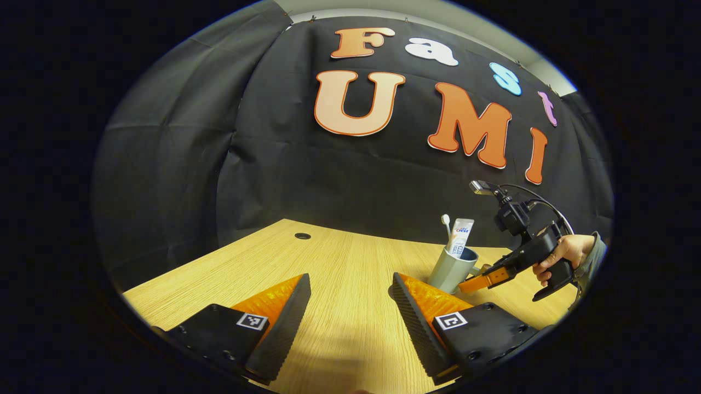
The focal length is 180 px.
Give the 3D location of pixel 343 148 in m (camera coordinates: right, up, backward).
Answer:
(-0.033, 0.227, -0.630)

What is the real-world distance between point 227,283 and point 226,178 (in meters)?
0.451

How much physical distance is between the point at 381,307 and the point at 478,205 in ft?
2.055

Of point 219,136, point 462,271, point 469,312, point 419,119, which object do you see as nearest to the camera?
point 469,312

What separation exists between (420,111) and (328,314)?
0.746 metres

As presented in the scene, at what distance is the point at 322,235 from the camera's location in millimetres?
625

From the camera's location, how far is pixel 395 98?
547 mm

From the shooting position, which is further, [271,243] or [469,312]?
[271,243]

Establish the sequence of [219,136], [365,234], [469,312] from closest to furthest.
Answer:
1. [469,312]
2. [219,136]
3. [365,234]

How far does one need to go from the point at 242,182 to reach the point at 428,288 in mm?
683

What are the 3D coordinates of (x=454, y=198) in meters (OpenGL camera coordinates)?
(0.413, 0.014, -0.619)

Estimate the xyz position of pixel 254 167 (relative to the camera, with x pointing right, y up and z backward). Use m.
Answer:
(-0.372, 0.151, -0.588)

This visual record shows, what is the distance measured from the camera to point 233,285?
0.244 metres

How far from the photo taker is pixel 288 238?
54.4 cm

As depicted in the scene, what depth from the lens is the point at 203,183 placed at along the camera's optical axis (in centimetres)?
43.2

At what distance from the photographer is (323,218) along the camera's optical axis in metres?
0.714

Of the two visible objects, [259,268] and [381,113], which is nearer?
[259,268]

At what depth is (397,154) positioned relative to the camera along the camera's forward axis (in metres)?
0.608

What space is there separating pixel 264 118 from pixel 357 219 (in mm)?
593

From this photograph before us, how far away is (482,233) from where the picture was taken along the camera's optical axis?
0.637m

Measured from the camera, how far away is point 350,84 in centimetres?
55.2

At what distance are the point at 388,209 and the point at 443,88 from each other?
63.0 cm

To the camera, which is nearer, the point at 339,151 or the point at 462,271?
the point at 462,271
